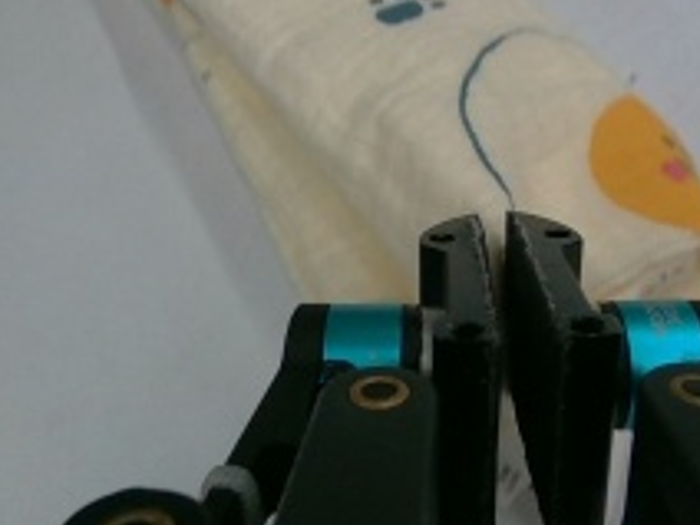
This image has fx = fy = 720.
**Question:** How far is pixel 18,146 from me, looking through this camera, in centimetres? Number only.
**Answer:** 22.5

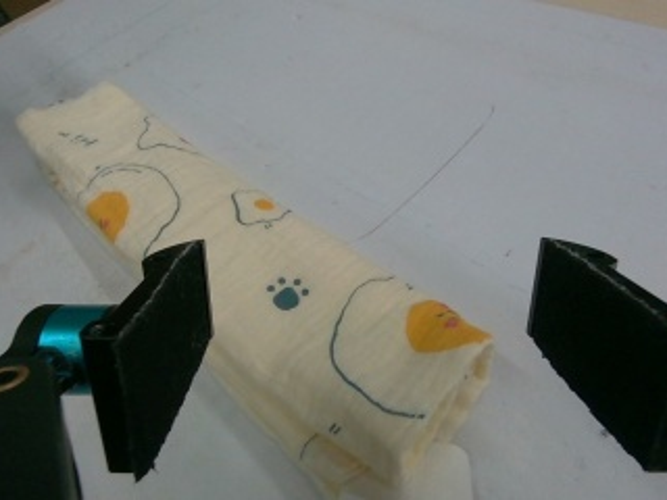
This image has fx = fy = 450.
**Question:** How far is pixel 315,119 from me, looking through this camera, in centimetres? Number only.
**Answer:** 27.5

